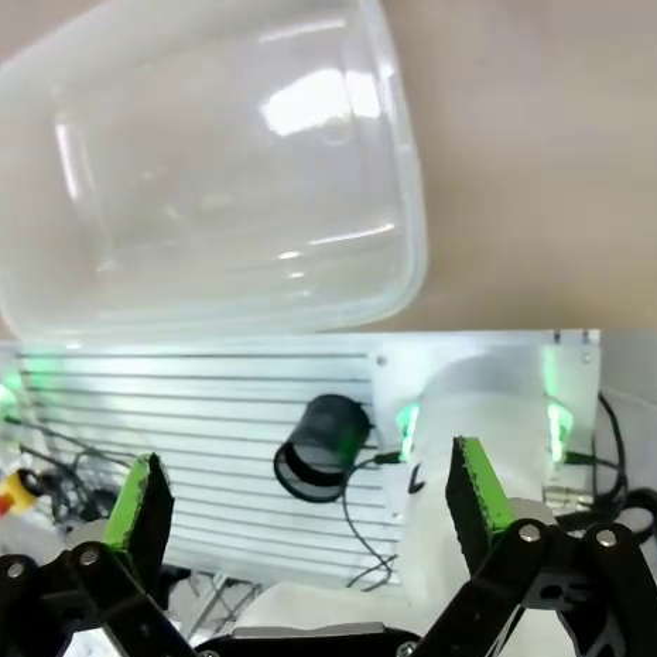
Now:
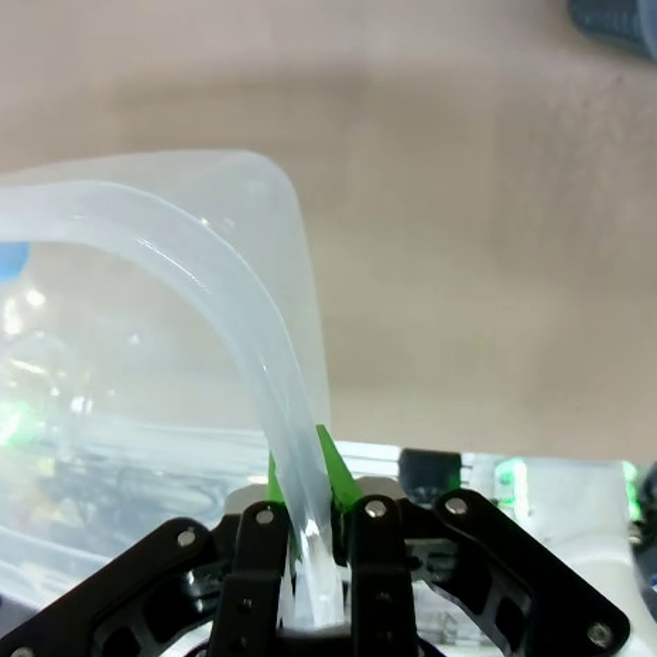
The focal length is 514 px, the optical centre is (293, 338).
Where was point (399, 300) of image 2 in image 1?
[170, 172]
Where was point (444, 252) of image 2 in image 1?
[190, 120]
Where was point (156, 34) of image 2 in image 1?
[21, 29]
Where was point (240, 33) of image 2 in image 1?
[59, 13]
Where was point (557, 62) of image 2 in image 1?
out of view
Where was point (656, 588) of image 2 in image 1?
out of view
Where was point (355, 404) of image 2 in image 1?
[165, 286]
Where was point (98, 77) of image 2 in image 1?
out of view
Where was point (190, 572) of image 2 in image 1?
on the gripper
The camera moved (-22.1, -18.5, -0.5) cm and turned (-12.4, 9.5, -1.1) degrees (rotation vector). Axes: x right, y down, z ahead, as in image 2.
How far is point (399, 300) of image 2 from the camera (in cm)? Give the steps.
In image 1: (170, 172)
Lens distortion: too large to triangulate
Depth by eye ≈ 33.0 cm
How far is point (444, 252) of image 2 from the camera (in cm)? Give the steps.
In image 1: (190, 120)
Lens distortion: too large to triangulate
Depth by eye ≈ 30.3 cm
